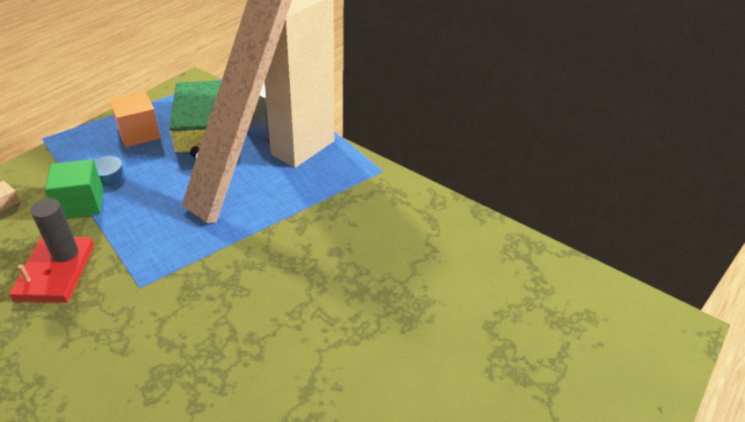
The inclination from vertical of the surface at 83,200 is 0 degrees.
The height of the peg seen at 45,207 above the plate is 6cm.
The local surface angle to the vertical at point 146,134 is 0 degrees.
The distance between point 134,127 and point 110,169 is 7cm.
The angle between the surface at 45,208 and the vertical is 90 degrees.
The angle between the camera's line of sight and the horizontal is 43 degrees.
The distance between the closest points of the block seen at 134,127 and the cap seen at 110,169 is 4cm.
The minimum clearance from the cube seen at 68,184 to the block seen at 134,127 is 8cm.
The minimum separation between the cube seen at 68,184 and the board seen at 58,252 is 3cm.
